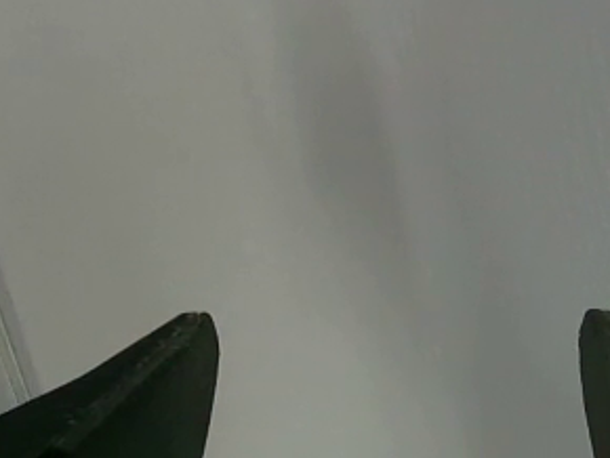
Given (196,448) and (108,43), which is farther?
(108,43)

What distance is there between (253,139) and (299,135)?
0.016 metres

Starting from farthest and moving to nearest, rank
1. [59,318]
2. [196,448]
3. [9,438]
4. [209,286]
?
[59,318]
[209,286]
[196,448]
[9,438]

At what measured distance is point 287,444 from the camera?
0.991ft

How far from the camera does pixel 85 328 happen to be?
0.318 meters

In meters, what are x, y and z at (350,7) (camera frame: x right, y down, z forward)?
(0.014, -0.068, 0.253)

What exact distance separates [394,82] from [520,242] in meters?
0.064

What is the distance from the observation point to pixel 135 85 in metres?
0.285

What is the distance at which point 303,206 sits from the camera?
276mm

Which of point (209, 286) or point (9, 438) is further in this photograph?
point (209, 286)

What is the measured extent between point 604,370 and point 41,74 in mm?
232

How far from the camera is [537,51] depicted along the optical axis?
23.8cm

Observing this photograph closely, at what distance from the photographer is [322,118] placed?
10.45 inches

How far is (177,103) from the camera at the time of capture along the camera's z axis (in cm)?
28.1

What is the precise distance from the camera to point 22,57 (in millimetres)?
297

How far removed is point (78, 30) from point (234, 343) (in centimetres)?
12.0

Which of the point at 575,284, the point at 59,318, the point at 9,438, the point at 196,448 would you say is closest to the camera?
the point at 9,438

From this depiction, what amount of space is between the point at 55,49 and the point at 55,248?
0.239 ft

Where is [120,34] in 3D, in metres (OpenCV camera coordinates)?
(-0.061, -0.065, 0.282)

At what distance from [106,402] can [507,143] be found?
17.5 cm

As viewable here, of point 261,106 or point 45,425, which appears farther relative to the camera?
point 261,106

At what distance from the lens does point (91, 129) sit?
29.5cm

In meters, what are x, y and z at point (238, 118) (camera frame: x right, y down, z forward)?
(-0.021, -0.036, 0.275)
